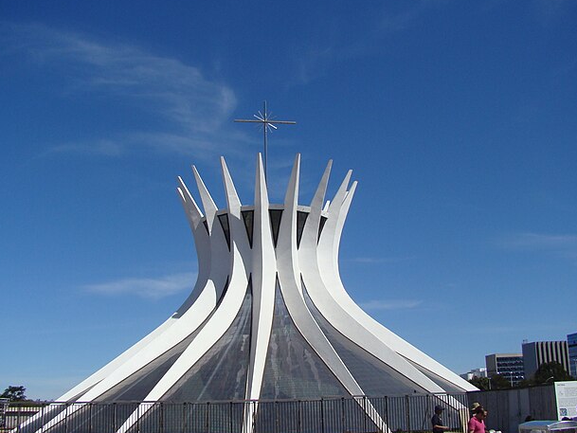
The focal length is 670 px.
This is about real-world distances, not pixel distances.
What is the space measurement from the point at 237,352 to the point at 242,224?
670 centimetres

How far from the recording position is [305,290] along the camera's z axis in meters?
30.6

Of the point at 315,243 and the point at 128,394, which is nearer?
the point at 128,394

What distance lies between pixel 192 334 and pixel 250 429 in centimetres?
806

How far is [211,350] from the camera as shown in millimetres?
26792

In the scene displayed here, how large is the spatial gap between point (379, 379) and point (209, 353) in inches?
267

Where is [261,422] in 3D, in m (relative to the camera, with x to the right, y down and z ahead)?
(-0.86, 6.69, 21.56)

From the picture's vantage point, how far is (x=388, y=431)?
21962 millimetres

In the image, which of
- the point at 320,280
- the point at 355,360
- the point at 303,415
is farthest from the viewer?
the point at 320,280

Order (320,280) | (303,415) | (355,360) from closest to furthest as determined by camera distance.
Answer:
1. (303,415)
2. (355,360)
3. (320,280)

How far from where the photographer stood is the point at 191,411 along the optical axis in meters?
21.7

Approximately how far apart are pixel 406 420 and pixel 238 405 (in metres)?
5.70

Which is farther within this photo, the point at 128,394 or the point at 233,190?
the point at 233,190

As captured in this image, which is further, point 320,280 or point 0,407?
point 320,280

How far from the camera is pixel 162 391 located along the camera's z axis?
923 inches

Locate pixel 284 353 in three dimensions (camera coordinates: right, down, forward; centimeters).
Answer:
(-15, 542, 2618)

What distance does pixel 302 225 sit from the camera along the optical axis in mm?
31357

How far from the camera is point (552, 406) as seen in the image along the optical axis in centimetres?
1574

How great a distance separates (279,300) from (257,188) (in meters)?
5.22

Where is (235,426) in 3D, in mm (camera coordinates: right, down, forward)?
(-1729, 6858, 21603)

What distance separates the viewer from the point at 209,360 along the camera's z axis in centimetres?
2598

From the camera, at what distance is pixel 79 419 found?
22.3 metres

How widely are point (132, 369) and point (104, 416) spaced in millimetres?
4644
